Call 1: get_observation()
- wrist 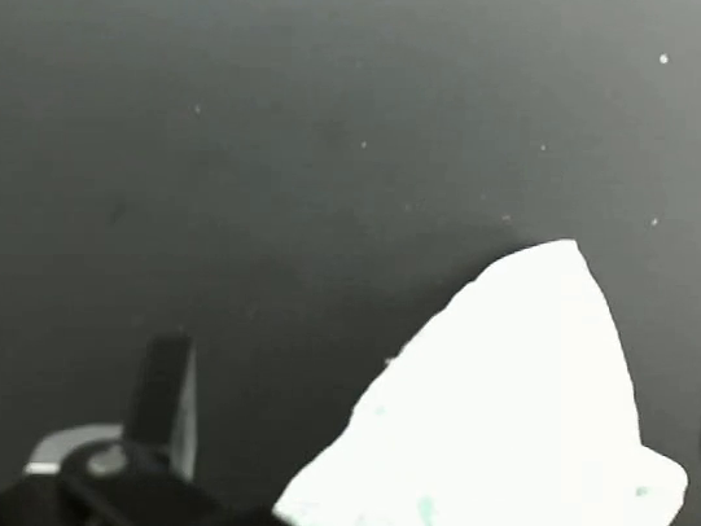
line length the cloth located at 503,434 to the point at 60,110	207 mm
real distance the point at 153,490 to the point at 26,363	298 mm
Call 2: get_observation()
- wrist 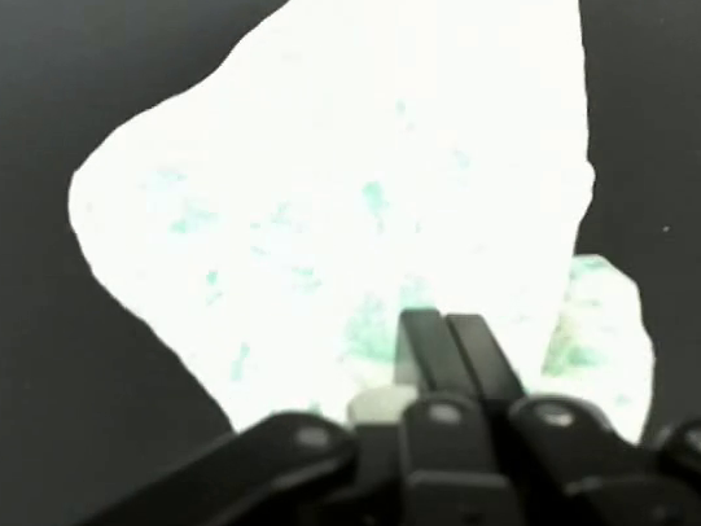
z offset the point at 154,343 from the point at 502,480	256 mm
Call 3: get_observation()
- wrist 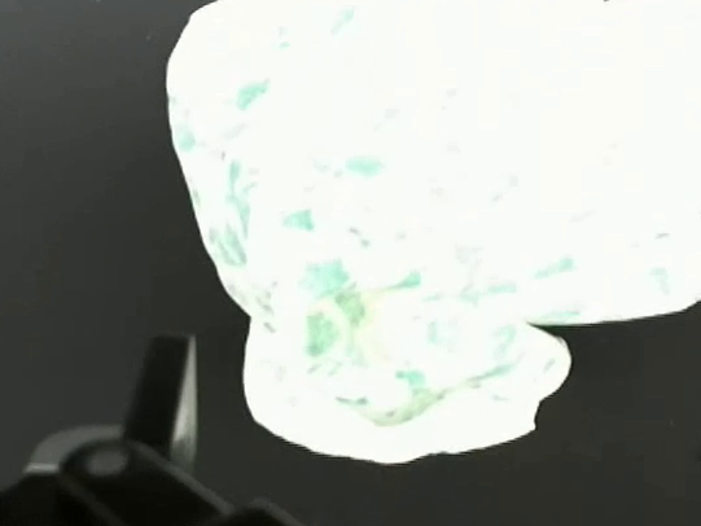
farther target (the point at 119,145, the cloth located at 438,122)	The point at 119,145
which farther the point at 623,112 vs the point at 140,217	The point at 140,217
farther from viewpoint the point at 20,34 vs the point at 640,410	The point at 640,410
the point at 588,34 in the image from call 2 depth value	336 mm
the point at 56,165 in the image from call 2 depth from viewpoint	327 mm
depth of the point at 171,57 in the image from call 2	317 mm
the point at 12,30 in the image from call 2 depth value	305 mm
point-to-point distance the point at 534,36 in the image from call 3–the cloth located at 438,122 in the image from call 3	44 mm
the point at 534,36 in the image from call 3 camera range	289 mm
